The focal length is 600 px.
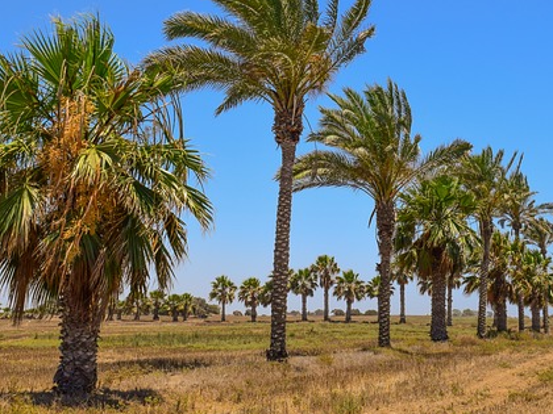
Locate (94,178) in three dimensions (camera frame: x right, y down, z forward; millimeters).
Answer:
(-3683, -592, 12161)

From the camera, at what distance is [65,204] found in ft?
42.9

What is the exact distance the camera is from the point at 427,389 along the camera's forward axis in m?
15.4

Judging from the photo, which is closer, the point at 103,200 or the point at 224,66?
the point at 103,200

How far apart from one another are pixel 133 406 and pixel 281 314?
11115 mm

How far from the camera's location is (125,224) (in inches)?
518

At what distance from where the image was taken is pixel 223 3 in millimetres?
22285

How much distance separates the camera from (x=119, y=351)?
29512 millimetres

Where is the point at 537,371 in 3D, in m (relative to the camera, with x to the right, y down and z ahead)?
(9.02, 5.67, 20.82)

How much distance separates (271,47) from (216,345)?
20.1m

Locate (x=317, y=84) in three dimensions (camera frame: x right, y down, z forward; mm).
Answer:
(1663, -4918, 23883)

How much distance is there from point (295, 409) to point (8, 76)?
9.46m

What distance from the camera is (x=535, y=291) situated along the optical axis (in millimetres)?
58281

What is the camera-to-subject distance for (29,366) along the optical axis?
21.3 metres

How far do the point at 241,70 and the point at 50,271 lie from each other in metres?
12.5

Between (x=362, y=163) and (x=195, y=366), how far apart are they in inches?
544

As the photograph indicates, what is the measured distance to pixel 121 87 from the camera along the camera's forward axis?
537 inches

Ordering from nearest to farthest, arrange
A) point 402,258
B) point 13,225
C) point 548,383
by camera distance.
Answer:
point 13,225, point 548,383, point 402,258

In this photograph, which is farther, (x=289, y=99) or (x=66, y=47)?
(x=289, y=99)

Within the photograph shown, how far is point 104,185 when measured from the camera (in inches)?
503

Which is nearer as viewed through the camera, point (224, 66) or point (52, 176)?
point (52, 176)

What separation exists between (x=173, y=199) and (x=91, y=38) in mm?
4272

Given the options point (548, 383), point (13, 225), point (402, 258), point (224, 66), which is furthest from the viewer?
point (402, 258)
